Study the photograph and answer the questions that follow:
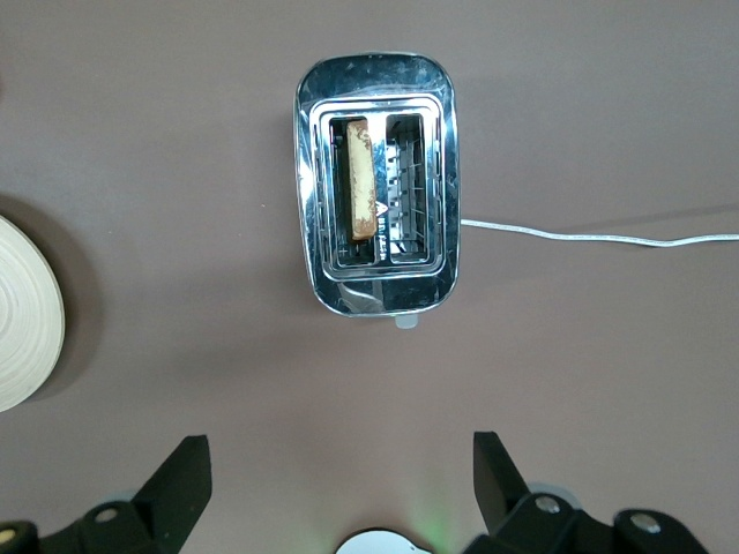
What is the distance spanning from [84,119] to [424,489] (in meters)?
0.709

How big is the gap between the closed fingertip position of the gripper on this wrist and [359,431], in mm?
532

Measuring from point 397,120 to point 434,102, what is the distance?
3.8cm

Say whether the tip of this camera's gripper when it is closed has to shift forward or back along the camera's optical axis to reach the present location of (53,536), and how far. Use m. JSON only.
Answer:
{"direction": "back", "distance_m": 0.057}

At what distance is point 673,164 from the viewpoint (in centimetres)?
60.4

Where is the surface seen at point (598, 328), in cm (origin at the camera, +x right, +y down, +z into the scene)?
(33.1, 7.3, 64.9)

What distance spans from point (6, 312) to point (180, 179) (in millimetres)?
294

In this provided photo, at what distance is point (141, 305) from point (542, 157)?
0.584 metres

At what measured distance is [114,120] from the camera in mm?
567

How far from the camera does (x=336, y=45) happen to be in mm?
559

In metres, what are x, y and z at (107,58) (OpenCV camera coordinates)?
(-0.329, -0.275, 0.551)

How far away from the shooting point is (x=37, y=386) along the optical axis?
1.958ft

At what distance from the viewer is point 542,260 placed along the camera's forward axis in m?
0.625

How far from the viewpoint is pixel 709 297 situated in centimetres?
64.6

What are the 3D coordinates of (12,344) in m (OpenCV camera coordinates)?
(-0.488, 0.089, 0.600)

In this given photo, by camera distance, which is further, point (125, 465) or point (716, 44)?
point (125, 465)

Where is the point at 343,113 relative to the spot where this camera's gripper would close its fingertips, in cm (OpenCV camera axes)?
(-1.5, -21.0, 24.2)

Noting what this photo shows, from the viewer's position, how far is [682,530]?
0.094 meters

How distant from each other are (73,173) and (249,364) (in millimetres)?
343

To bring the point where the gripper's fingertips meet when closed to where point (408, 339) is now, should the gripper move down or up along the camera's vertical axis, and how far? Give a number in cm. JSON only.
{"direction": "down", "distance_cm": 2.8}

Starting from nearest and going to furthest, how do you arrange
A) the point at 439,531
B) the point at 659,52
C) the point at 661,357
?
the point at 659,52 → the point at 661,357 → the point at 439,531

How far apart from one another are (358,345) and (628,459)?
1.534 feet

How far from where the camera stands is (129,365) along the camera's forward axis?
63.5cm

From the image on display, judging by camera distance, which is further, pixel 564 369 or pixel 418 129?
pixel 564 369

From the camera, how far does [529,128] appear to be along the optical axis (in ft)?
1.928

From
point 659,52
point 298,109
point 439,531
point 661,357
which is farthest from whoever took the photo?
point 439,531

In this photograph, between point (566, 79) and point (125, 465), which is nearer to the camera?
point (566, 79)
